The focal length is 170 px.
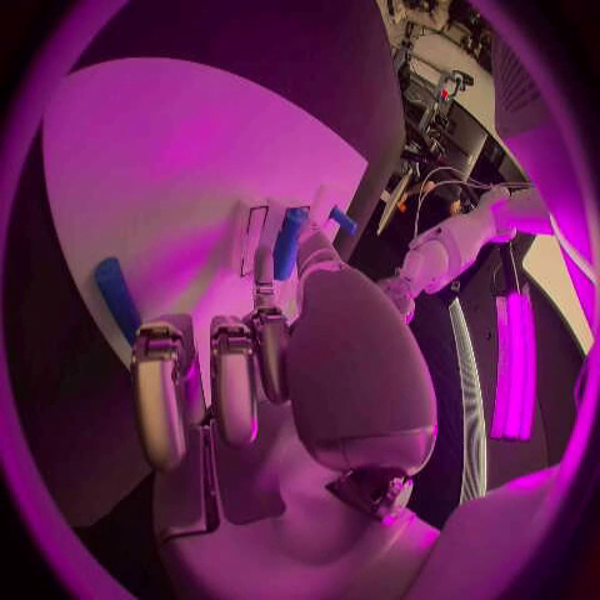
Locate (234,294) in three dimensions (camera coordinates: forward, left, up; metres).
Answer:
(0.173, 0.066, 0.004)

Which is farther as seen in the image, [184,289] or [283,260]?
[283,260]

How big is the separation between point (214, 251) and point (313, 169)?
12.1cm

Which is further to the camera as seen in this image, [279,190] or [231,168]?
[279,190]

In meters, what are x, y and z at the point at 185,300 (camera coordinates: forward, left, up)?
(0.119, 0.090, -0.001)

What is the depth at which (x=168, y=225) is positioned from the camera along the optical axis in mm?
78

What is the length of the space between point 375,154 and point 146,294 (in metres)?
0.409

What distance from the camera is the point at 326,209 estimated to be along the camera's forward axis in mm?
233

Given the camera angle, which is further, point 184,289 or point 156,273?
point 184,289

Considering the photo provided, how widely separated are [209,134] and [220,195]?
0.112 ft

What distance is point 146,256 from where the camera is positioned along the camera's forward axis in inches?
2.94

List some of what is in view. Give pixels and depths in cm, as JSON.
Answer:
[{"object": "block", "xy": [290, 241], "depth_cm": 14.9}]

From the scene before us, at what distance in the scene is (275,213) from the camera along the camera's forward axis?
0.433 feet

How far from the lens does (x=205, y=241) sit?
0.108 m

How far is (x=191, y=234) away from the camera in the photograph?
9.5 cm

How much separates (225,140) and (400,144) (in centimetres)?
60.4

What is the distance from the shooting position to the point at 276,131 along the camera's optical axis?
0.100m

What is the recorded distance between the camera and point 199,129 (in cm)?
6.2
